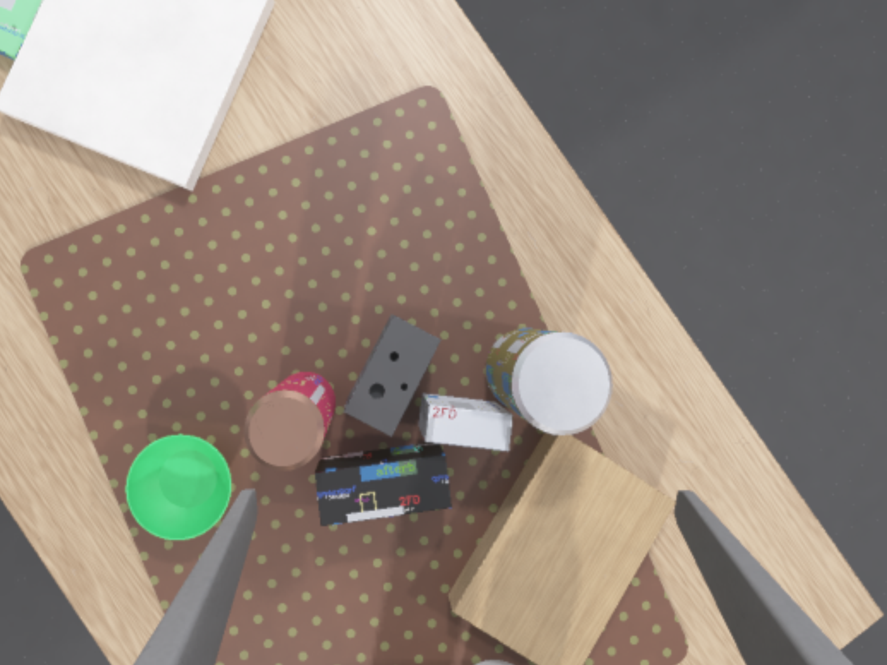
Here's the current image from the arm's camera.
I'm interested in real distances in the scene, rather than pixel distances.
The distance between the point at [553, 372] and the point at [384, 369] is 12.7 cm.
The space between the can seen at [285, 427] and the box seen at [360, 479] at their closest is 2.4 cm.
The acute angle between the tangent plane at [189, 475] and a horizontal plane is 0 degrees.
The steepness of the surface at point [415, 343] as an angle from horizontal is 0 degrees.
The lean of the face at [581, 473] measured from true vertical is 90 degrees.
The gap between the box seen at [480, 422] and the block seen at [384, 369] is 1.5 cm.
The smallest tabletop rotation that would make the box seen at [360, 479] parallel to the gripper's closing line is 7 degrees.
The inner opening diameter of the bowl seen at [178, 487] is 8.2 cm.
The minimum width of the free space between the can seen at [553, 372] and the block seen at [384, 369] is 5.2 cm.
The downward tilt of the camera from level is 83 degrees.
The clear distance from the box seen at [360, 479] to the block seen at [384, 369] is 2.4 cm.
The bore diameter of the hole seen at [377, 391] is 1.2 cm.
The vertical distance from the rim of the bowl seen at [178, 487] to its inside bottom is 2.5 cm.
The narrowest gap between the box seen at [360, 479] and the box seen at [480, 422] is 1.2 cm.
